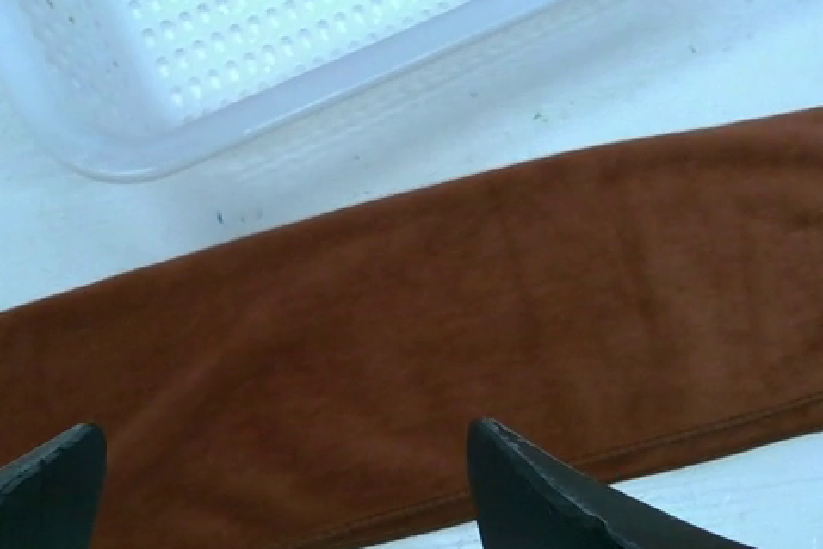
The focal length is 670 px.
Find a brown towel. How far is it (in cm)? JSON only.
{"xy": [644, 302], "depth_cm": 30.9}
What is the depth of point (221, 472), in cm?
29.6
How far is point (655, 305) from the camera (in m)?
0.31
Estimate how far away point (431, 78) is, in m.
0.32
